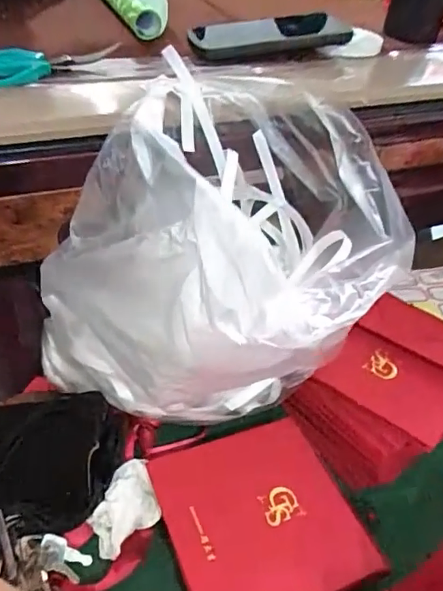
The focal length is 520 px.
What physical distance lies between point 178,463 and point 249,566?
0.323 feet

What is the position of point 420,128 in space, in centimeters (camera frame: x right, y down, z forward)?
(19.5, -16.3, 51.6)

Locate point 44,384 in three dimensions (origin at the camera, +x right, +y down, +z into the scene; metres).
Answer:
(-0.189, 0.095, 0.551)

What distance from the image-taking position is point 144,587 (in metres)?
0.397

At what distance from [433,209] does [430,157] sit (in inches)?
4.31

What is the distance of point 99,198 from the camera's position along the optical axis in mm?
388

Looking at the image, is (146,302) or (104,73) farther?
(104,73)

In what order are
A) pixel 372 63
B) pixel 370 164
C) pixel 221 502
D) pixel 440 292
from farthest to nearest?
pixel 440 292 → pixel 372 63 → pixel 221 502 → pixel 370 164

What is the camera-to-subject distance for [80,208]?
0.386m

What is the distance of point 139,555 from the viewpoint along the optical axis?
0.412 m

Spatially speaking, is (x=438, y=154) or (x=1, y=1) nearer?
(x=438, y=154)

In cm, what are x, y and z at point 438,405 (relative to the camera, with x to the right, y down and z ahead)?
(18.4, 9.4, 44.5)

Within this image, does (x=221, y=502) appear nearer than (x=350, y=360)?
Yes

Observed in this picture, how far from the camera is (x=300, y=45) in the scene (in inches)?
19.96

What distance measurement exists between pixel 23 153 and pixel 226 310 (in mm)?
251

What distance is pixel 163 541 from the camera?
0.419 metres

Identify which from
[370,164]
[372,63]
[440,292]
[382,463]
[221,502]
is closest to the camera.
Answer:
[370,164]

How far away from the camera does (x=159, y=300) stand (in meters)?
0.417

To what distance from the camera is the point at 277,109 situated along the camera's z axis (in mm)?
434

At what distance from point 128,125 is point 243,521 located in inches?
12.45

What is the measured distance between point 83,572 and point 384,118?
475 mm

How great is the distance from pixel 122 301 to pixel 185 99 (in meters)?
0.173

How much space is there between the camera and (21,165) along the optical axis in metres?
0.394
